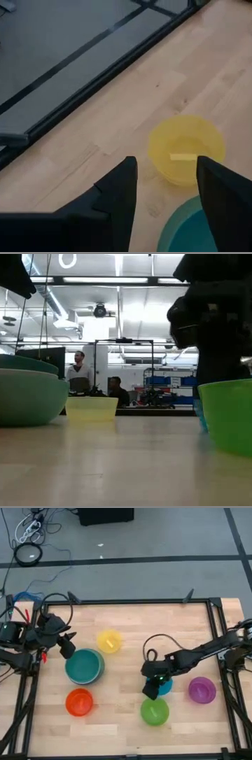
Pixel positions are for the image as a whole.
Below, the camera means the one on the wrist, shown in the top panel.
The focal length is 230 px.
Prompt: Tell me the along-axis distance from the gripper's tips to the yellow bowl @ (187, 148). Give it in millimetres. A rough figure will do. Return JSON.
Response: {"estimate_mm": 268}

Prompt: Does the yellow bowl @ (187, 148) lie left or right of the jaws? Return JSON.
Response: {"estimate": "right"}

